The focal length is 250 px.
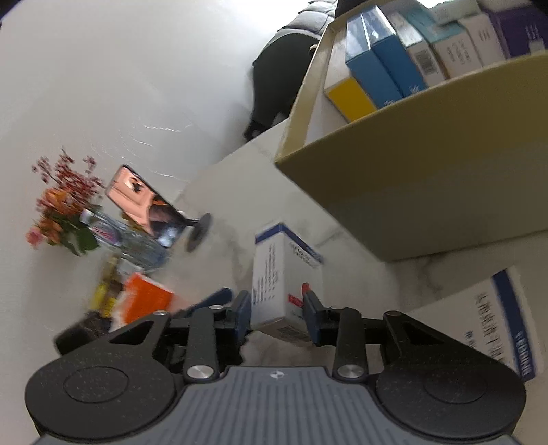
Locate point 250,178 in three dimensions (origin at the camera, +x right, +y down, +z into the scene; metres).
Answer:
(-0.043, -0.098, 0.426)

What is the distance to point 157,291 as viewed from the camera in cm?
41.3

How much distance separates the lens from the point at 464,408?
0.117ft

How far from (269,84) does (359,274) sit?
3.321 feet

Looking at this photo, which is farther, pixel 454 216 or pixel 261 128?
pixel 261 128

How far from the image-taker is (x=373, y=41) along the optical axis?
0.449ft

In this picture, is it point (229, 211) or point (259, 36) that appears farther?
point (259, 36)

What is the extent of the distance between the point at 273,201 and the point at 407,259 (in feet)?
0.675

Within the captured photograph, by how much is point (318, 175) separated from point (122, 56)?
1.056 metres

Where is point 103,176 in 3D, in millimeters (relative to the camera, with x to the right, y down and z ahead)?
(-516, -180, 628)

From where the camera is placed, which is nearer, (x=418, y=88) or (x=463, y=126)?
(x=463, y=126)

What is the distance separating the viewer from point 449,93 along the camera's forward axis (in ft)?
0.199

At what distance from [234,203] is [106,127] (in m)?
0.599

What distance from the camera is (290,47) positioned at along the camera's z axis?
0.806m

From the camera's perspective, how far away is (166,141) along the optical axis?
788 millimetres

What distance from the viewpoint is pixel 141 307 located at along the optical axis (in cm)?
39.2

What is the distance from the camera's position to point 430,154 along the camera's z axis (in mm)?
85
